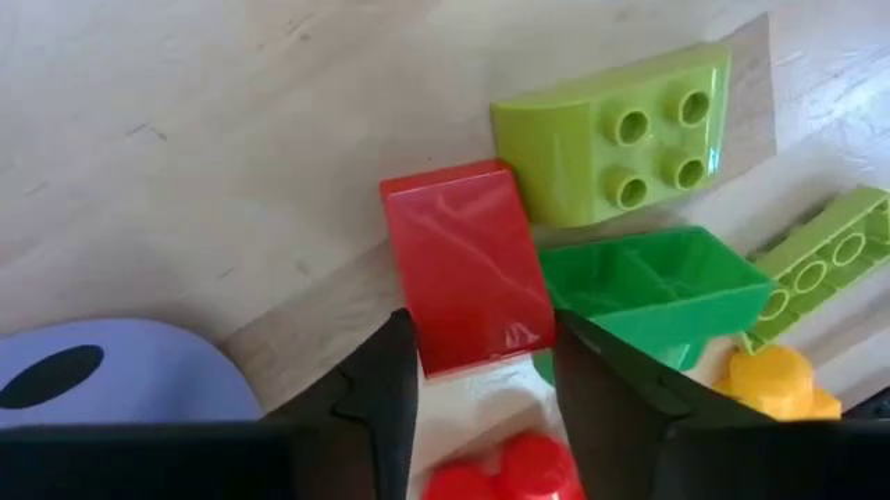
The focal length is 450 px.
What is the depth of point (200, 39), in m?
0.087
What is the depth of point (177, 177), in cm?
9.7
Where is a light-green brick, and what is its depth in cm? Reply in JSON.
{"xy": [620, 132], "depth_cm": 10.0}
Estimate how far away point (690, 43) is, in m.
0.116
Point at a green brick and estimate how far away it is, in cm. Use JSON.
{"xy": [647, 284], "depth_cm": 12.4}
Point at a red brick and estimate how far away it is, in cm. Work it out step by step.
Pixel: (466, 264)
Opposite edges: (442, 169), (493, 361)
Span in the image = sqrt((493 - 442)^2 + (361 - 169)^2) = 199 px
Physical span: about 4.5 cm
Depth = focal length * physical span / span in the image = 450 * 4.5 / 199 = 10.2 cm
